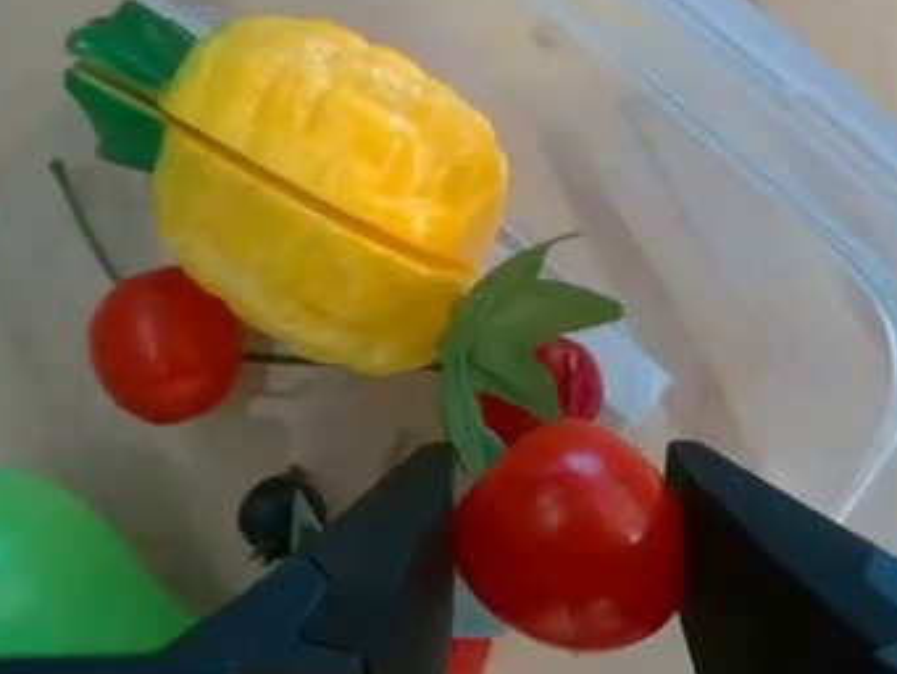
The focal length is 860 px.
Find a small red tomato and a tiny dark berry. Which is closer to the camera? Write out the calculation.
Small red tomato: at (572, 541), depth ≈ 8.7 cm
Tiny dark berry: at (277, 506), depth ≈ 15.3 cm
Comparison: 8.7 < 15.3
Answer: small red tomato
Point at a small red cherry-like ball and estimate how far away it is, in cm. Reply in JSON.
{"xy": [164, 346], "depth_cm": 13.3}
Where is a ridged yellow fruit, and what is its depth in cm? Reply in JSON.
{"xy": [330, 185], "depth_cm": 11.8}
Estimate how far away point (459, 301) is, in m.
0.131
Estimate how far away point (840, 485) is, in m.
0.173
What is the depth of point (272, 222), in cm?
12.1
